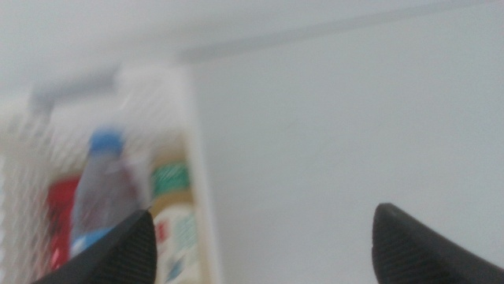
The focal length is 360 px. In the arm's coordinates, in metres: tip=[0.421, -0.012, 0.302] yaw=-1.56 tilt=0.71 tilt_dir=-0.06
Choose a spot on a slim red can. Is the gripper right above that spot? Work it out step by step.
Slim red can: at (61, 217)
Where the gripper would land: (243, 259)
Offset right in the image: about -0.194 m
Offset up in the image: about 0.046 m
Image right, in the arm's axes = (cos(yaw), sin(yaw)) = (cos(-1.56), sin(-1.56)) = (0.011, -1.000)
Image up, in the arm's axes = (-sin(yaw), cos(yaw)) = (1.000, 0.011)
Move = offset right * image right + offset up * image up = -0.194 * (0.011, -1.000) + 0.046 * (1.000, 0.011) = (0.044, 0.195) m
Target = tip + move = (0.421, -0.012) + (0.044, 0.195) = (0.465, 0.183) m
Length of the move = sqrt(0.044^2 + 0.195^2) = 0.200 m
Lined up (within 0.02 m)? 0.200 >= 0.02, so no
